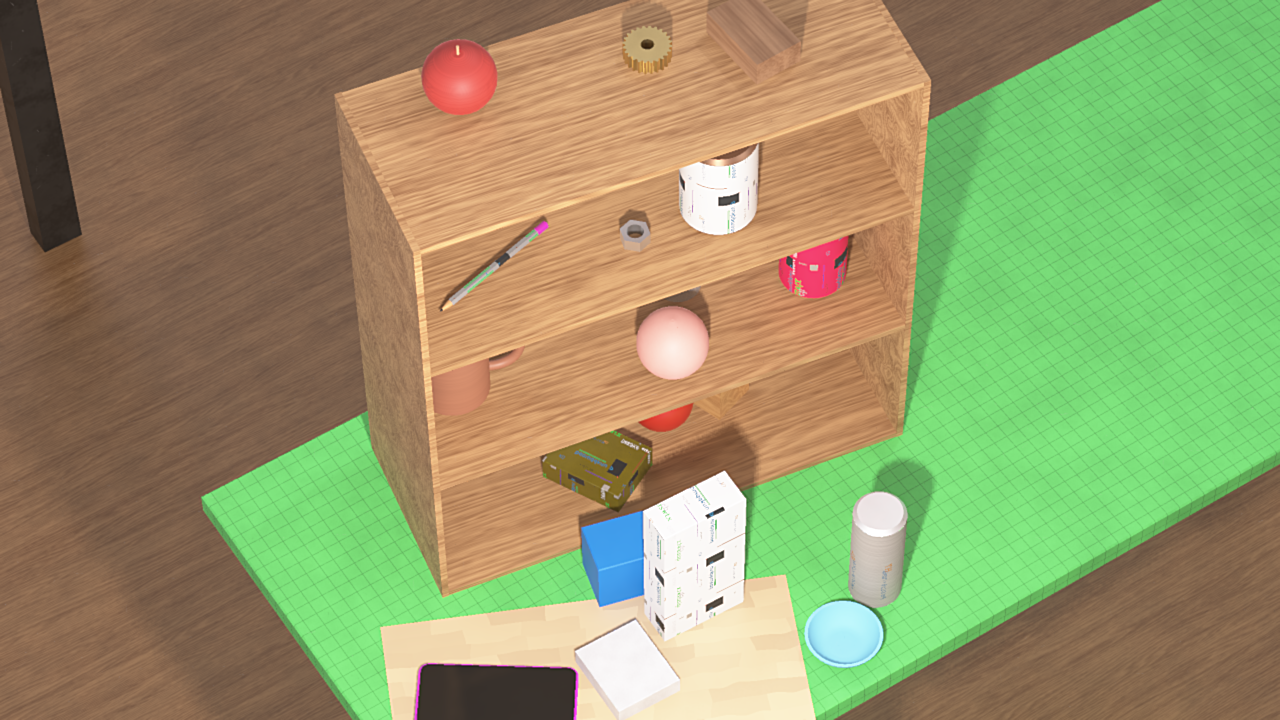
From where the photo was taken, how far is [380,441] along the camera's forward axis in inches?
154.75

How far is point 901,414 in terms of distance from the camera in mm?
3970

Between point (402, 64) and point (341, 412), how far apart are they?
0.611m

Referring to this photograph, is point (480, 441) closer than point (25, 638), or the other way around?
point (480, 441)

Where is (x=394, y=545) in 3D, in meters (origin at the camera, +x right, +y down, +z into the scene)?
(-0.247, 0.187, 3.922)

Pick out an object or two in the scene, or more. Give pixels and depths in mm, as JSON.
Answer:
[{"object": "box", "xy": [600, 468], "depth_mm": 3932}, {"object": "block", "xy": [753, 38], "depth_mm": 3554}]

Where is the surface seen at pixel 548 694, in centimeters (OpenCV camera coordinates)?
(-8.9, 32.6, 380.3)

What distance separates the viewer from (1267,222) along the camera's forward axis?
4.165 meters

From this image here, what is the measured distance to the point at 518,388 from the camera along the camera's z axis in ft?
12.480

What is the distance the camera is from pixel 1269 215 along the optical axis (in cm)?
417.0

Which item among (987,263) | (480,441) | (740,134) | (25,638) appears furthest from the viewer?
(25,638)

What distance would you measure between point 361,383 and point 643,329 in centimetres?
144.7

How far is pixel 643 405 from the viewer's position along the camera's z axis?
379.1cm

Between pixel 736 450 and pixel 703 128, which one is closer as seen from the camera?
pixel 703 128

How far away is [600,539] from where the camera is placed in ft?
12.604

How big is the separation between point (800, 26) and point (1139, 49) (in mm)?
821

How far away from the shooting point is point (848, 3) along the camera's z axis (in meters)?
3.616

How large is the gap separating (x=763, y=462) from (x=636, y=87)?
0.561 m
